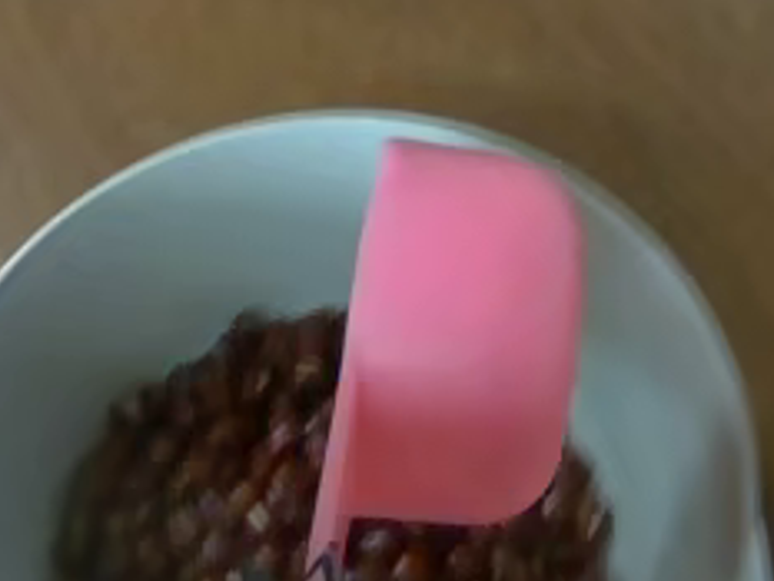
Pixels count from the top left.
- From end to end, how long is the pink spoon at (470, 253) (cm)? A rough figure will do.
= 4
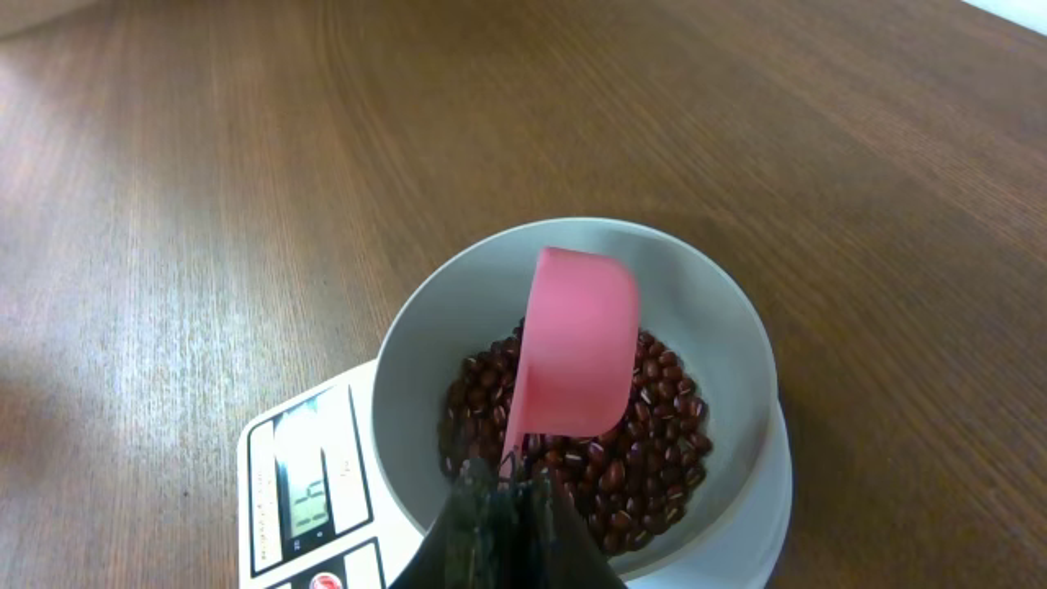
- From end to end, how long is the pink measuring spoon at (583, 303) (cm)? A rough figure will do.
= 4
